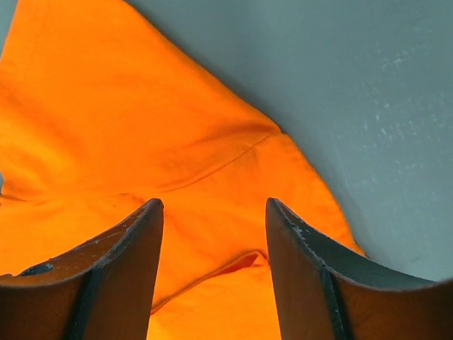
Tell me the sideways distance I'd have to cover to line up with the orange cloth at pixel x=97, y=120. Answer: 3.0 in left to line up with the orange cloth at pixel x=97, y=120.
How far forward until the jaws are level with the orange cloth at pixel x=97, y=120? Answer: Looks like 3.1 in.
